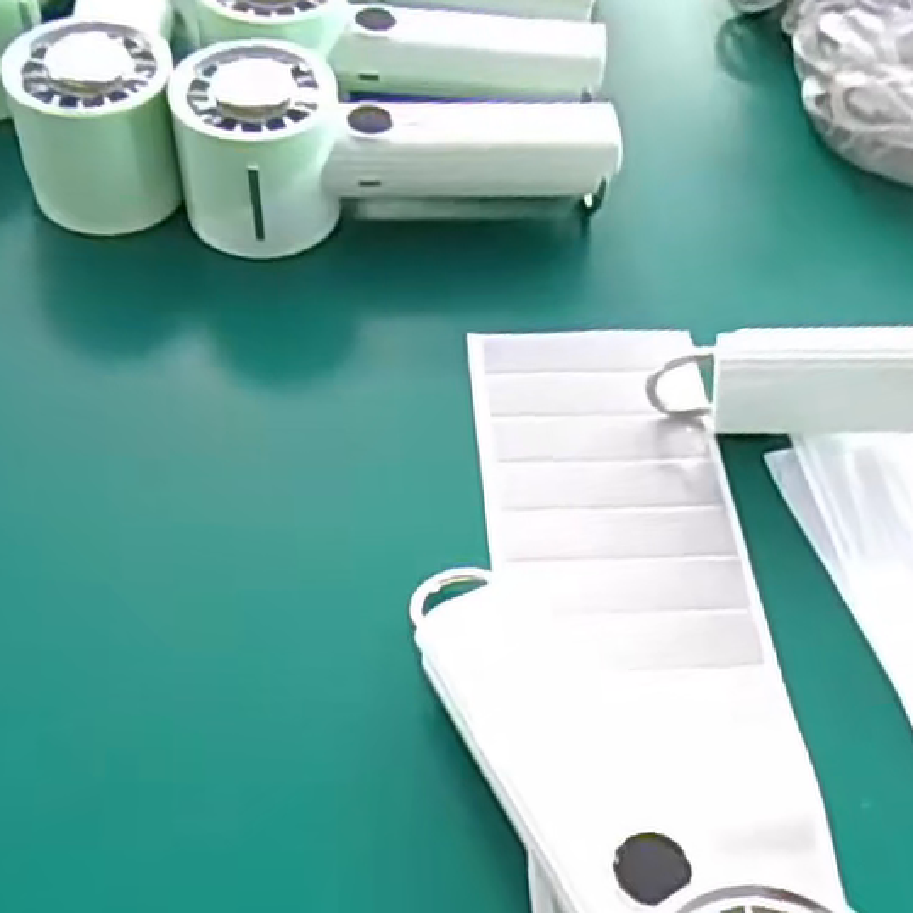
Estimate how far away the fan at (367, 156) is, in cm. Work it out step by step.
Edge pixels: (181, 171), (615, 106)
Physical size ≈ 17.7 cm
Apparent size = √((615 - 181)² + (171 - 106)²) = 439 px
Focal length ≈ 1180 px
Depth = focal length · physical size / apparent size = 1180 · 17.7 / 439 = 47.6 cm
